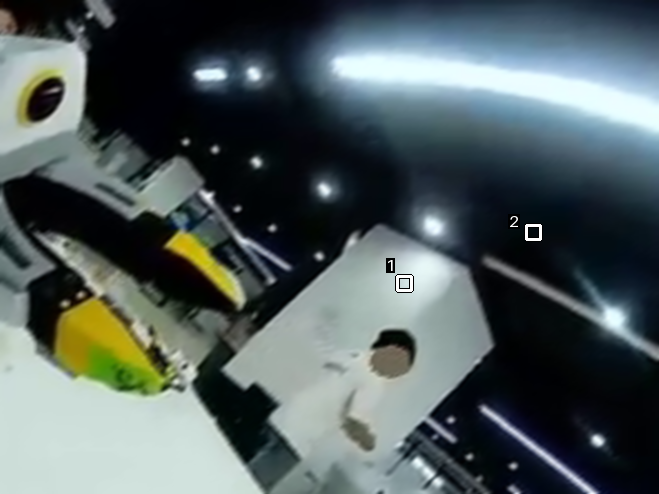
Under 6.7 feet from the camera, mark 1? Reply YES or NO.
NO
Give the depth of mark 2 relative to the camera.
Around 9.9 feet
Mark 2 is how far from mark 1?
Around 3.5 feet
